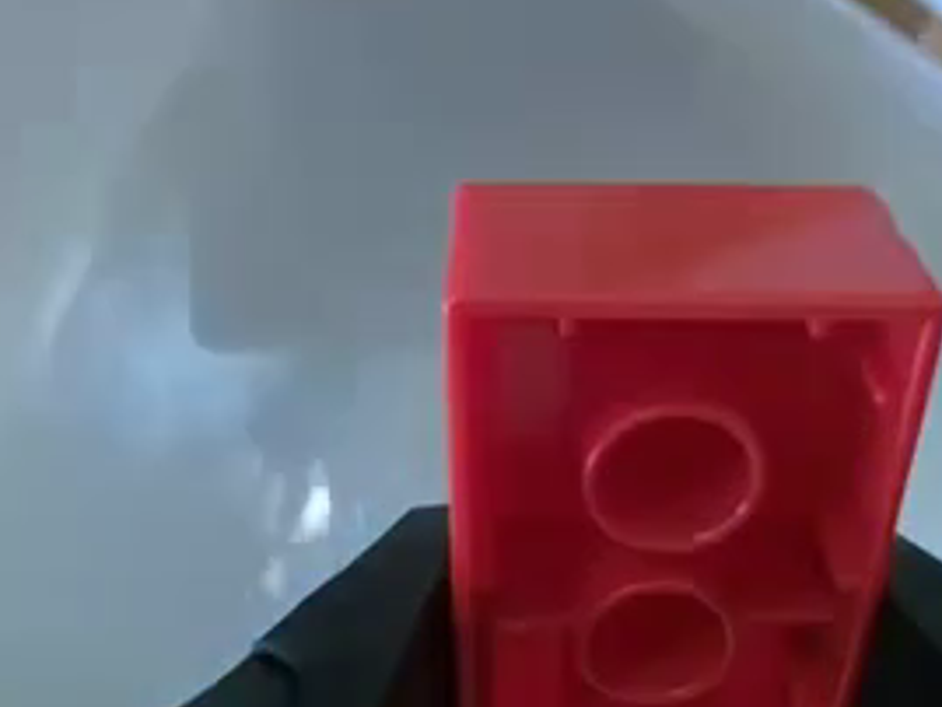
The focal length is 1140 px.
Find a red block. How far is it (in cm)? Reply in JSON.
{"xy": [677, 593], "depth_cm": 8.5}
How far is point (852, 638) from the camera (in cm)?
8.6
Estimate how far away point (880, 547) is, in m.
0.08
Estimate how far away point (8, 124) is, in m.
0.17
